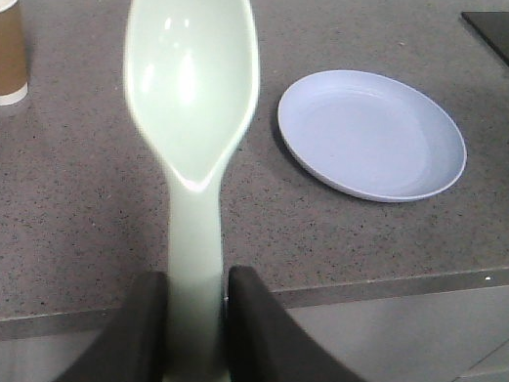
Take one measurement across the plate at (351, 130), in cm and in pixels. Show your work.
Actual size ≈ 22.5 cm
Endpoints: (278, 106), (463, 167)
Size in the image = √((463 - 278)² + (167 - 106)²) = 195 px
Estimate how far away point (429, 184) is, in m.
0.56
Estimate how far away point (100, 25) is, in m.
0.75
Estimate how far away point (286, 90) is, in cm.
62.5
